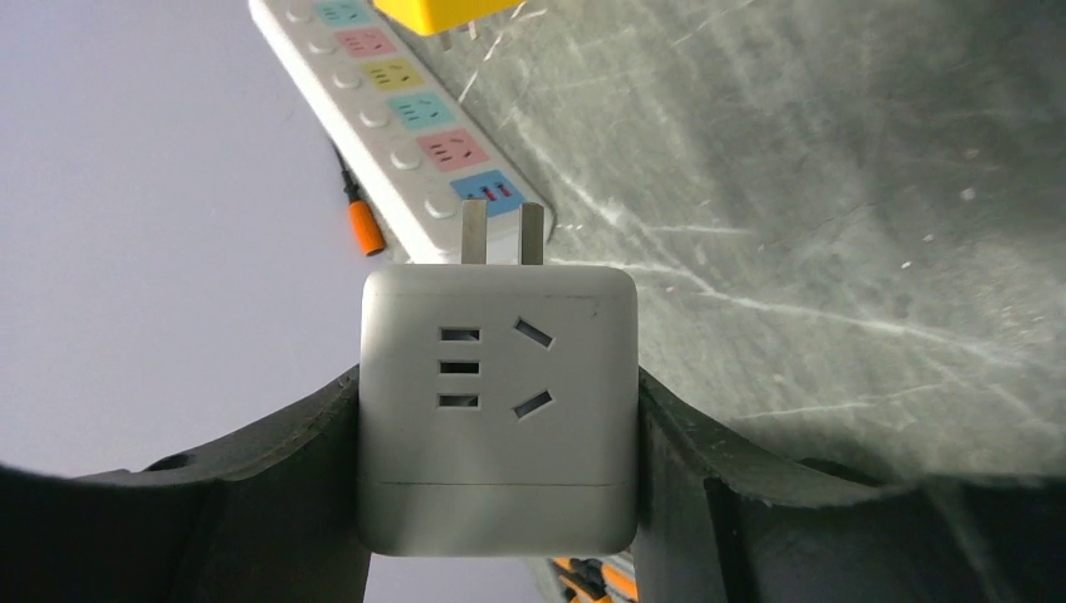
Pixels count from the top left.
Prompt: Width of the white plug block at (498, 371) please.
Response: 5.4 cm

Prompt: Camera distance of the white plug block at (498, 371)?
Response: 10.4 cm

